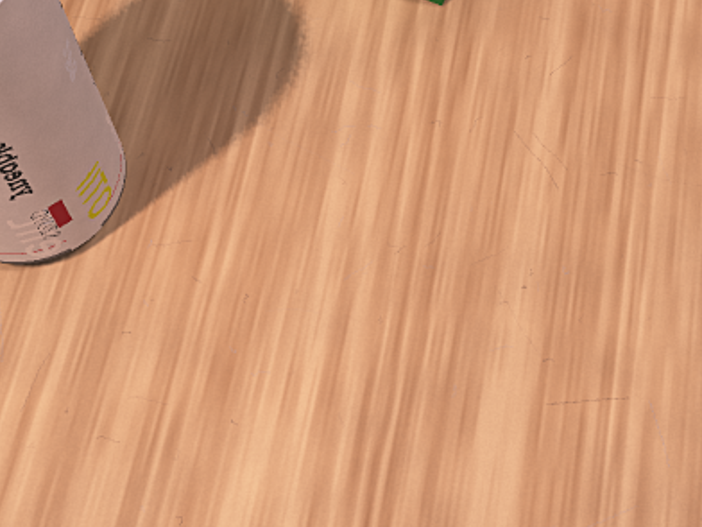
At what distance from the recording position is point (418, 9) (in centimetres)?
47.7

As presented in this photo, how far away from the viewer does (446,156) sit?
449mm

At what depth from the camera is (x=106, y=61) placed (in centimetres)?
47.4

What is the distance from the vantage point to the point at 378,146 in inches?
17.79
